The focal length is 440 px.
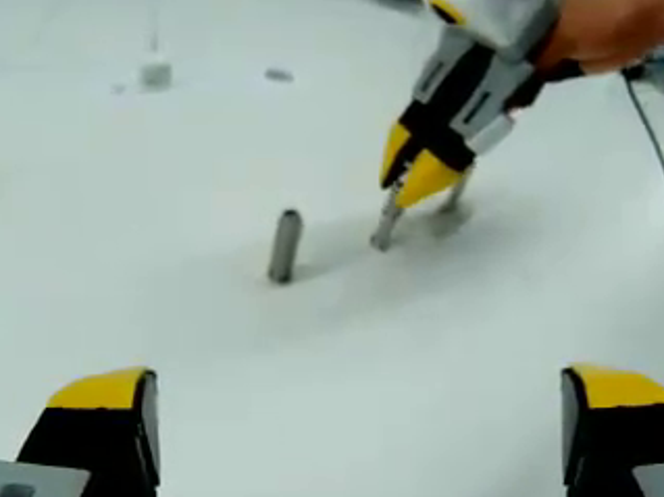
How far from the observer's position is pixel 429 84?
0.284 metres

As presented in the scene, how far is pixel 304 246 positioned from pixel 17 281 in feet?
0.692

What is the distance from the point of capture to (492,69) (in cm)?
24.5

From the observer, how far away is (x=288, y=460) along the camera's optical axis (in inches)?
8.42

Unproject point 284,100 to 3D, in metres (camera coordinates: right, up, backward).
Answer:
(-0.057, 0.171, -0.493)

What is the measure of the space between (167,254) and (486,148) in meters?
0.225

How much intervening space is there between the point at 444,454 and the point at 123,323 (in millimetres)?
202

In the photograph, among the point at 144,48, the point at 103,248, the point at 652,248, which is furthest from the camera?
the point at 144,48

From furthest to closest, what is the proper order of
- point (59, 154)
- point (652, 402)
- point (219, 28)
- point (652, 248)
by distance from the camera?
point (219, 28)
point (652, 248)
point (59, 154)
point (652, 402)

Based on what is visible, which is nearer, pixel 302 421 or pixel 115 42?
pixel 302 421

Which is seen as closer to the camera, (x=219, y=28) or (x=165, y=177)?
(x=165, y=177)

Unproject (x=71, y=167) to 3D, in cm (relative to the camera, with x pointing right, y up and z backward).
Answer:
(-22.5, 6.0, -32.9)

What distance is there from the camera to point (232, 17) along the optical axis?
688 millimetres

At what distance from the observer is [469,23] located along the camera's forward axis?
0.216 meters

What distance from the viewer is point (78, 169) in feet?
1.082

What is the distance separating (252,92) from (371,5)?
69.3 centimetres

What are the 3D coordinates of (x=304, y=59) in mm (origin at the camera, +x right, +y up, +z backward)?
(-42, 276, -605)

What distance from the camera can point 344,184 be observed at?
399mm

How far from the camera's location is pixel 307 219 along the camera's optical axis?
35.3 cm

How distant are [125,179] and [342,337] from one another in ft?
0.709

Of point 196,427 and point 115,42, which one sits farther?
point 115,42

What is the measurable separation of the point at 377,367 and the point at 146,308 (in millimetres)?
147

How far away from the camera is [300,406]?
0.784 ft
